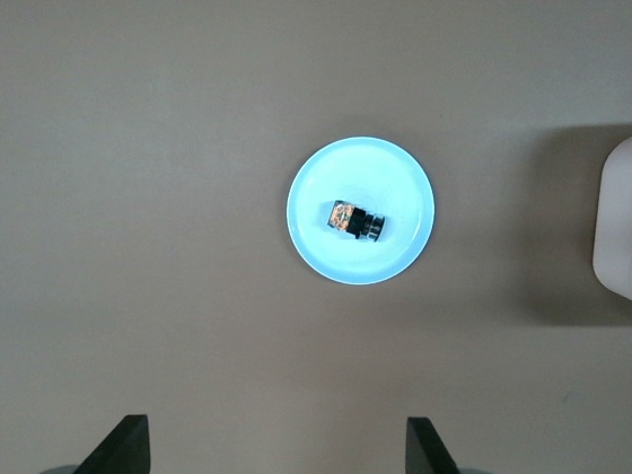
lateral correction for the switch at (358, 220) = right
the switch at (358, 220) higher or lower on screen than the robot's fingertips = higher
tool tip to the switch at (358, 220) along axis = 38.8 cm
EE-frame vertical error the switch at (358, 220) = up: 9.7 cm
